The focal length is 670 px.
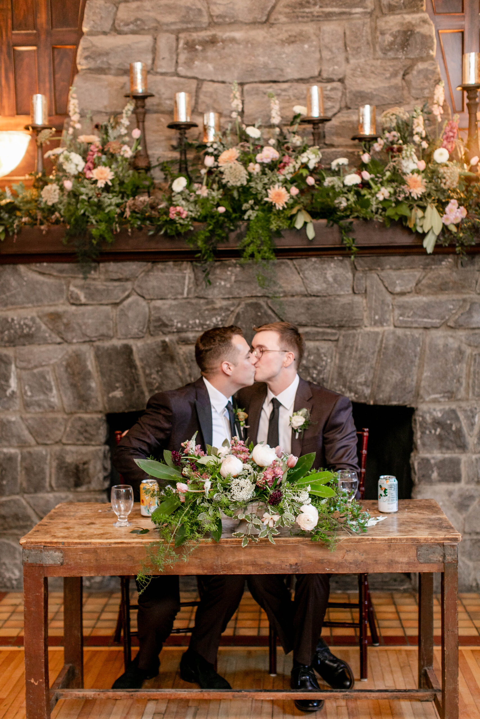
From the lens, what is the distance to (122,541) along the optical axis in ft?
7.21

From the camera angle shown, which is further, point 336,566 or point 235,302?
point 235,302

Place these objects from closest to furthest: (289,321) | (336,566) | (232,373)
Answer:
1. (336,566)
2. (232,373)
3. (289,321)

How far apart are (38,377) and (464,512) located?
2.37m

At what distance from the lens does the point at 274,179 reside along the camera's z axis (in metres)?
3.25

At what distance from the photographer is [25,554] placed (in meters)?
2.23

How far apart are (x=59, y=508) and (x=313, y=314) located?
1.60 meters

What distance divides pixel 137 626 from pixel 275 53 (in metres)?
2.90

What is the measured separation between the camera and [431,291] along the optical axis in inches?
135

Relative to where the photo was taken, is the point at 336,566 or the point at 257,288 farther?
the point at 257,288

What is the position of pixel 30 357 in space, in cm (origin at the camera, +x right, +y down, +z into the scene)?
(-112, -1, 357)

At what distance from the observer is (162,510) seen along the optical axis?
7.22 feet

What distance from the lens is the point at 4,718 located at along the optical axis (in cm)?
248

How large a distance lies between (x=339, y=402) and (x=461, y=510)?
3.66ft

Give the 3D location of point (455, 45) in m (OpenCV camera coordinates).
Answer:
(1.18, -1.72, 3.66)

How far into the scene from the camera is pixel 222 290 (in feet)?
11.4

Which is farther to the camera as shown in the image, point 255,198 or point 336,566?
point 255,198

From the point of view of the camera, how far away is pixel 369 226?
10.8 ft

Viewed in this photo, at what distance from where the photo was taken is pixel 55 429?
3611 mm

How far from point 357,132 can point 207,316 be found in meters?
1.25

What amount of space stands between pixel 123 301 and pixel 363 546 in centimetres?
191

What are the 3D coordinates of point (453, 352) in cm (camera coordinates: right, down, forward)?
(111, -4, 346)

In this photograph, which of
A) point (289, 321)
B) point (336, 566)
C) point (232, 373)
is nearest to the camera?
point (336, 566)
